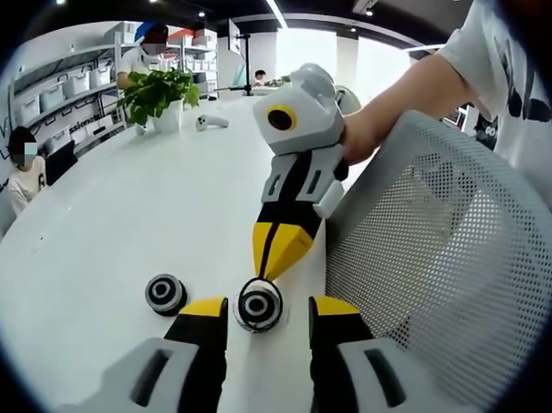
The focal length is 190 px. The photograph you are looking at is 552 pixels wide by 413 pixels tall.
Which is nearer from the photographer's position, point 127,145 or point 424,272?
point 424,272

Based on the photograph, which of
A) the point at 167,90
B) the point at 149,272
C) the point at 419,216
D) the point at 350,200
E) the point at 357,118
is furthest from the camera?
the point at 167,90

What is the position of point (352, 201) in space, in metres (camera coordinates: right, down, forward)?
(0.102, -0.008, 0.243)

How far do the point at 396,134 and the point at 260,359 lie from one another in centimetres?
27.1

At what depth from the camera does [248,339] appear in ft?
0.453

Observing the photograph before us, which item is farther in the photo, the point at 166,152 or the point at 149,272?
the point at 166,152

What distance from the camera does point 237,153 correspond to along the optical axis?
1.463ft

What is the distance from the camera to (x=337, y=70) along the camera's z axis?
390.6 centimetres

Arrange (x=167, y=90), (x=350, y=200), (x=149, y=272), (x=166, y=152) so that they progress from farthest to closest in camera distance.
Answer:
(x=167, y=90)
(x=166, y=152)
(x=350, y=200)
(x=149, y=272)

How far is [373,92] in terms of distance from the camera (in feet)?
12.449

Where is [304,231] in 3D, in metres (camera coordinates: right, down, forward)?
(0.021, 0.018, 0.143)

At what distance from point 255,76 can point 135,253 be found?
189.96 inches

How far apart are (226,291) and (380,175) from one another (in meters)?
0.217

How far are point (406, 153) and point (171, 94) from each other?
0.764 m

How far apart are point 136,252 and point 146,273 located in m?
0.043

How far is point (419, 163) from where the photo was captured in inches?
6.11

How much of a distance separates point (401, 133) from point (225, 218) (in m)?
0.252

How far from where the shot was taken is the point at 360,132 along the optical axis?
7.93 inches

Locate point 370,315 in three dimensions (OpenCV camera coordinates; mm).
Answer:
(88, 101, 142)

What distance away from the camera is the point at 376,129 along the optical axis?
20.7 cm

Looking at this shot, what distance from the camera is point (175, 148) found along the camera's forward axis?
0.498 meters

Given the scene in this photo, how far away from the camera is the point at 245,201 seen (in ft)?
0.969

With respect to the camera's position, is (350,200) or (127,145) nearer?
(350,200)
